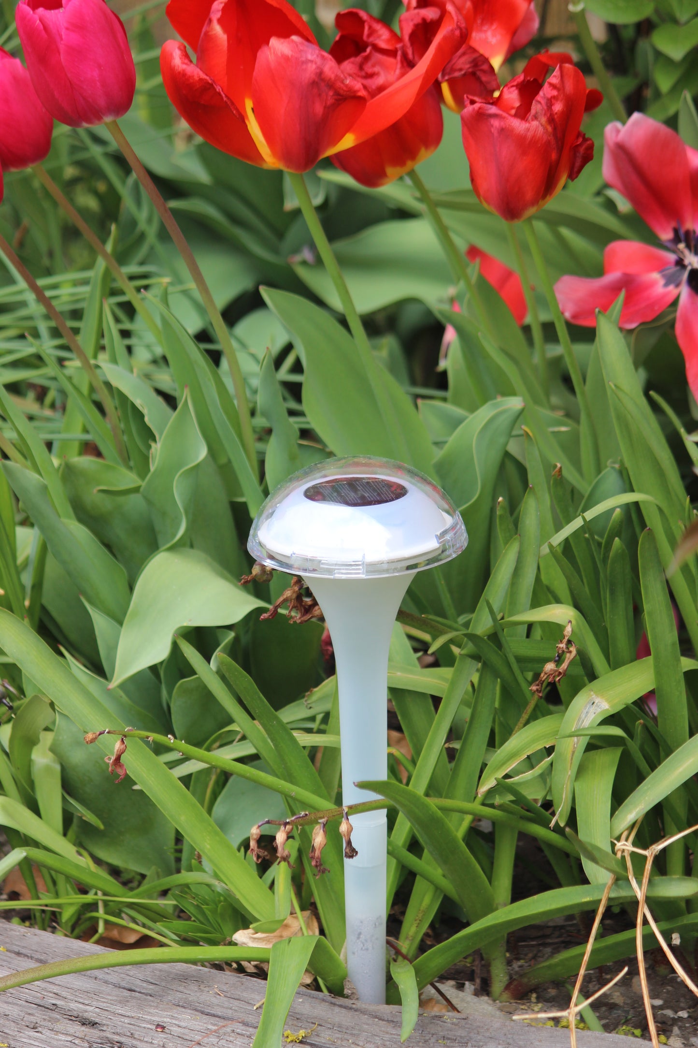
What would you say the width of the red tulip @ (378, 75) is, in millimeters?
Looks like 65 mm.
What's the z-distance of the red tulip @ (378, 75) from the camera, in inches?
26.4 in from the camera.
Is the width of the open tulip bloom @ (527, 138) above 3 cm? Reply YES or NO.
YES.
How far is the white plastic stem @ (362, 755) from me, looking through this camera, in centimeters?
The white plastic stem @ (362, 755) sits about 55.4 cm away.
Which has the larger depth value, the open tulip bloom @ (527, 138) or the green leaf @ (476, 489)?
Probably the green leaf.
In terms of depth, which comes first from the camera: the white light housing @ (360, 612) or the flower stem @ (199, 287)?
The white light housing is closer to the camera.
